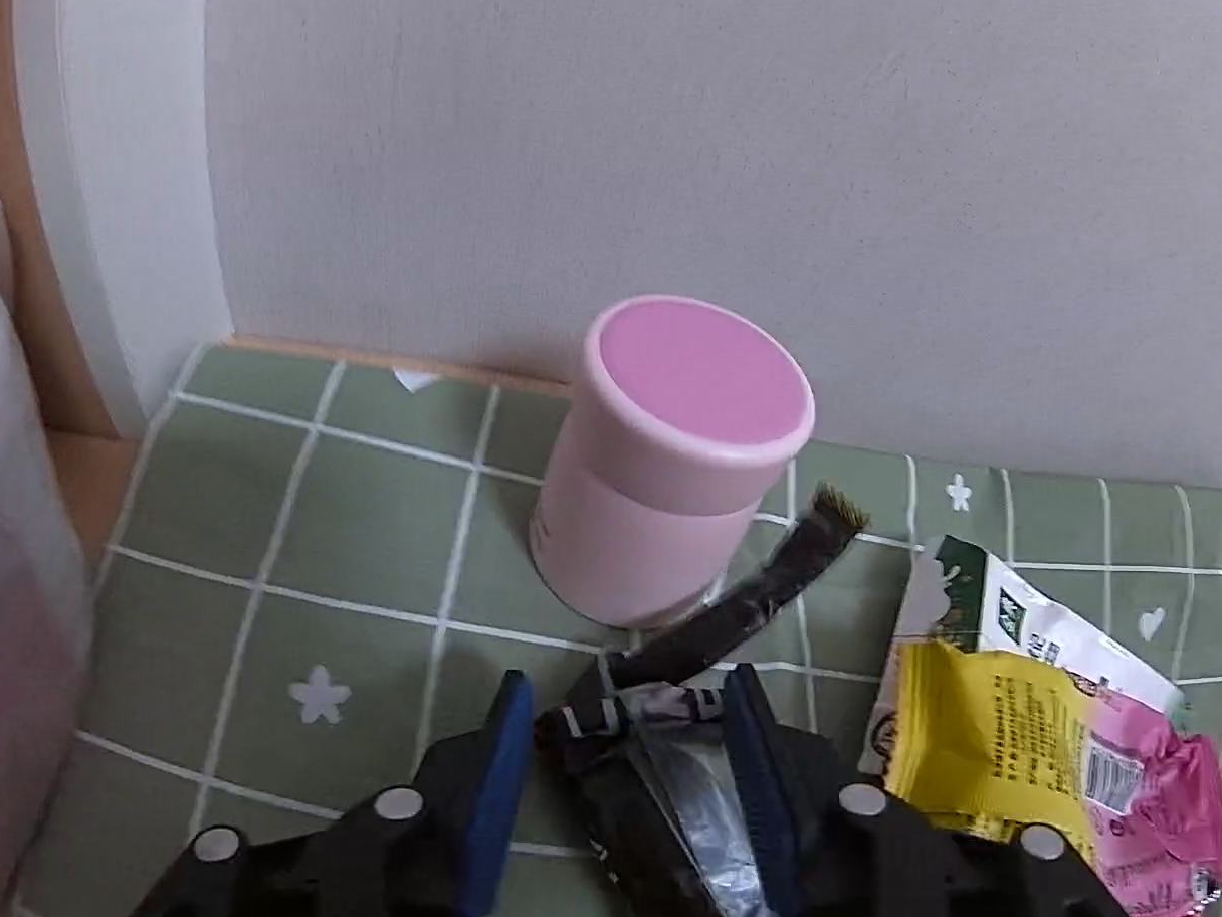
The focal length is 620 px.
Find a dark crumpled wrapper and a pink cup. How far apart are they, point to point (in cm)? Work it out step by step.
Dark crumpled wrapper: at (681, 854), depth ≈ 10.7 cm
Pink cup: at (671, 472), depth ≈ 11.2 cm
Offset across the image ≈ 7.2 cm
Depth offset = 11.2 − 10.7 = 0.5 cm
Straight-line distance = √(offset across the image² + depth offset²) = √(7.2² + 0.5²) = 7.2 cm
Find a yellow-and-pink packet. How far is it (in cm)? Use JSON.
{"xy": [1063, 763], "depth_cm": 11.1}
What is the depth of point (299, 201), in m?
0.140
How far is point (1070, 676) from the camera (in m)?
0.134
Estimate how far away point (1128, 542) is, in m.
0.189
